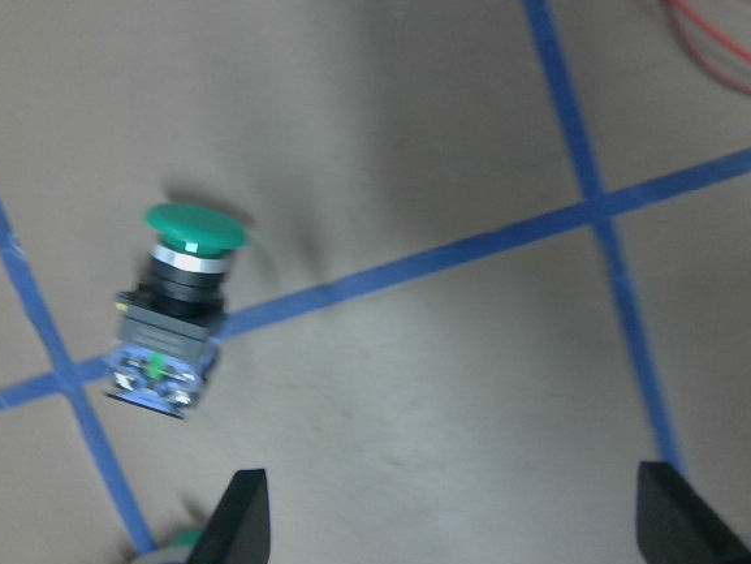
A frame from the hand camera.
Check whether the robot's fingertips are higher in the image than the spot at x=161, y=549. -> yes
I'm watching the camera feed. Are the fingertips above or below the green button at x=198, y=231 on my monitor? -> below
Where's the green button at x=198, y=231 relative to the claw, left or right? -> left
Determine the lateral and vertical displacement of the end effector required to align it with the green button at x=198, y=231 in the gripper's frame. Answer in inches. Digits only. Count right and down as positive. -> -3.4, -2.4
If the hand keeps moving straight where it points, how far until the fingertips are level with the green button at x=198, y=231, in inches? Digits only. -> 2.7
